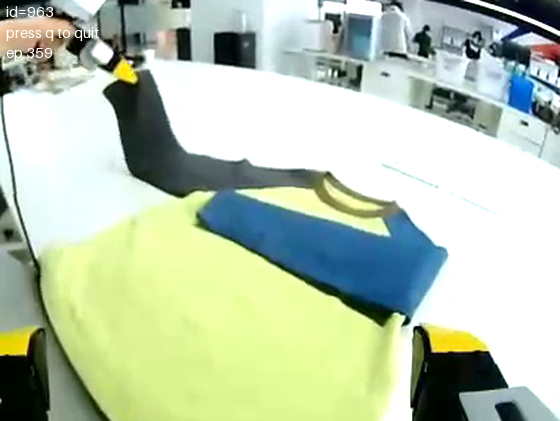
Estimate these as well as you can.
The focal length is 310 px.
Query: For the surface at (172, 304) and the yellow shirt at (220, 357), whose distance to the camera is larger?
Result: My answer is the surface at (172, 304).
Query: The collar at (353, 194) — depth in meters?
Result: Somewhere near 0.483 meters.
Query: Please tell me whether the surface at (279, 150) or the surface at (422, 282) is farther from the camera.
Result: The surface at (279, 150) is more distant.
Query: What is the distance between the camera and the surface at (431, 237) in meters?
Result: Somewhere near 0.415 meters.
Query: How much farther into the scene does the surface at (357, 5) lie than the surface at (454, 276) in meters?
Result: Around 4.094 meters deeper.
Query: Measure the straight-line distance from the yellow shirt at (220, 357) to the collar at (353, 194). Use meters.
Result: Looks like 0.326 meters.
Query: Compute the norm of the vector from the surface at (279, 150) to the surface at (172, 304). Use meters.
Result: The distance is about 0.404 meters.
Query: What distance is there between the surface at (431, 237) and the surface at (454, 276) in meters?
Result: Straight line: 0.077 meters.
